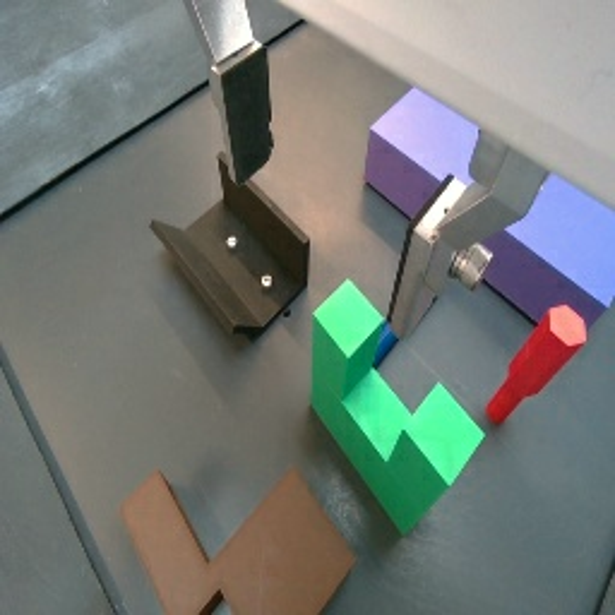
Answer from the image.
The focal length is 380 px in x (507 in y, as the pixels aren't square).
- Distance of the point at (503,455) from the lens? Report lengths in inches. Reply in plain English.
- The range from the camera to the point at (503,455) is 11.3 inches.
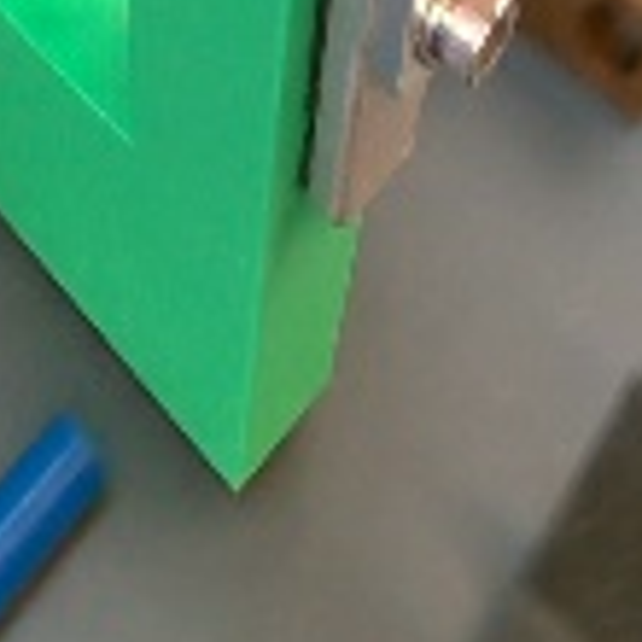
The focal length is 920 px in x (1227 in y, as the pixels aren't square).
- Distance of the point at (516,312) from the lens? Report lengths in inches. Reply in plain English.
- The range from the camera to the point at (516,312) is 9.1 inches.
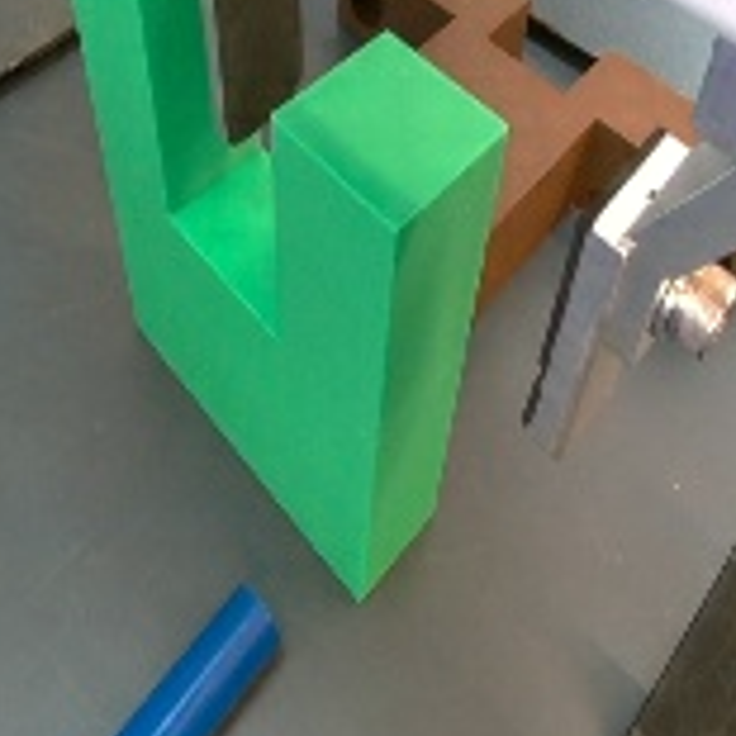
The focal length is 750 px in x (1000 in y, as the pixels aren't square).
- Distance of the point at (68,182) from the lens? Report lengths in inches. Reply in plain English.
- The range from the camera to the point at (68,182) is 10.3 inches.
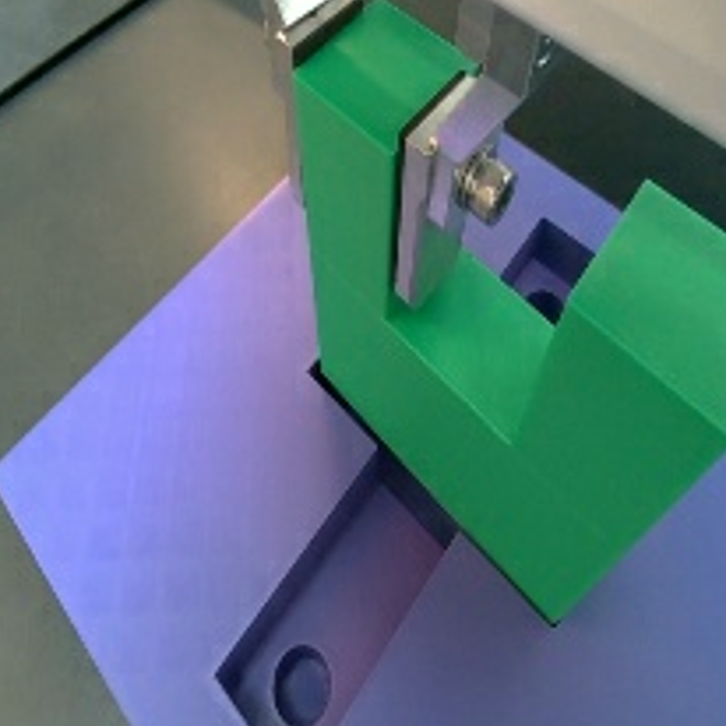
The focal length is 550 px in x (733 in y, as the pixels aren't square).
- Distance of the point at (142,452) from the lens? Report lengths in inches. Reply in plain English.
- The range from the camera to the point at (142,452) is 7.5 inches.
